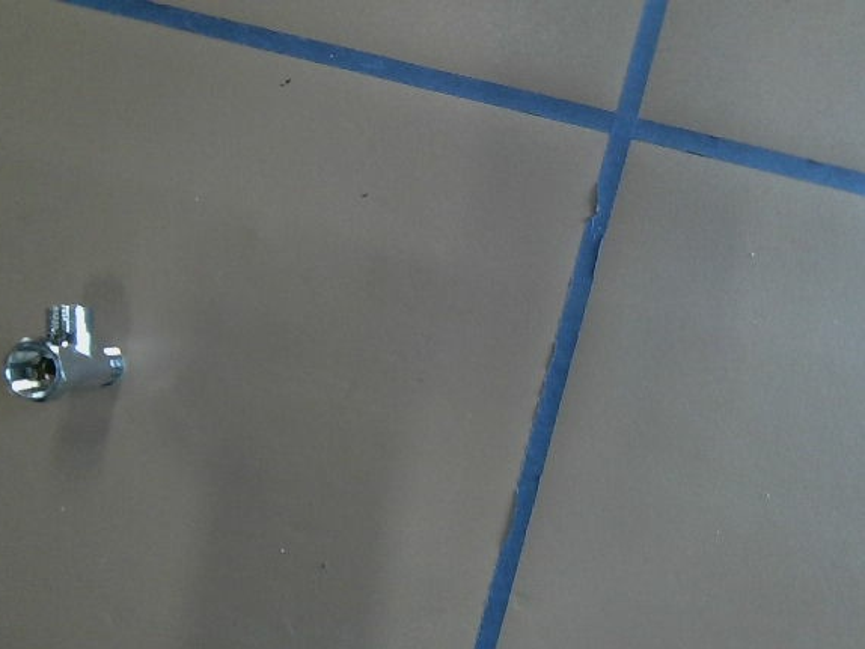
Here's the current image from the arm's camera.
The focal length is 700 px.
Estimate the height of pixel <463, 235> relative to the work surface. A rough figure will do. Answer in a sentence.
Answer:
Relative to the work surface, the height of pixel <463, 235> is 0 mm.
